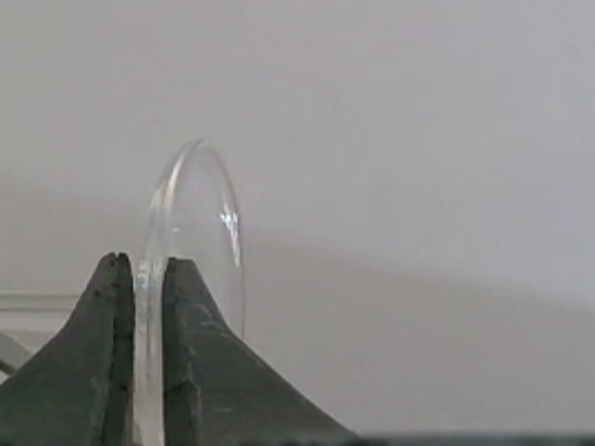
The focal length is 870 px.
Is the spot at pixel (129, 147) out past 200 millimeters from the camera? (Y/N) Y
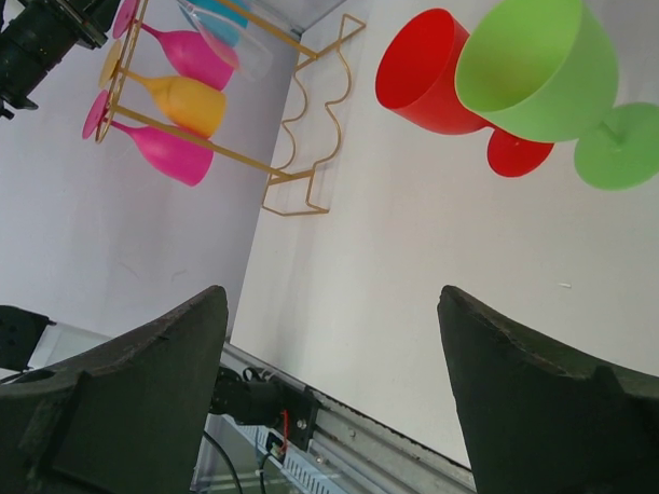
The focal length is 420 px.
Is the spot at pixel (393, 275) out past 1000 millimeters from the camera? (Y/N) N
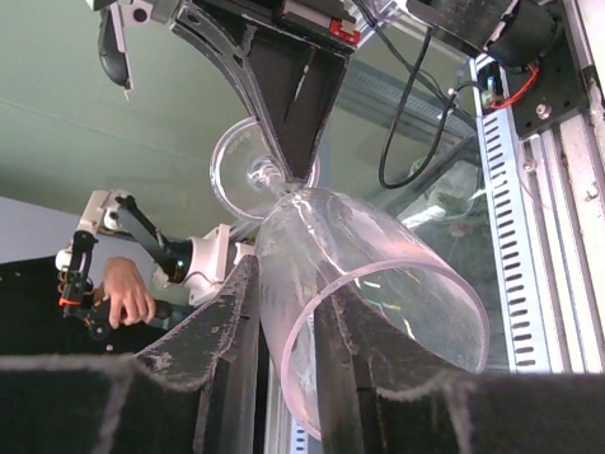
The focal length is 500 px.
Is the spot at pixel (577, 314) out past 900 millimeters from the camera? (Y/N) N
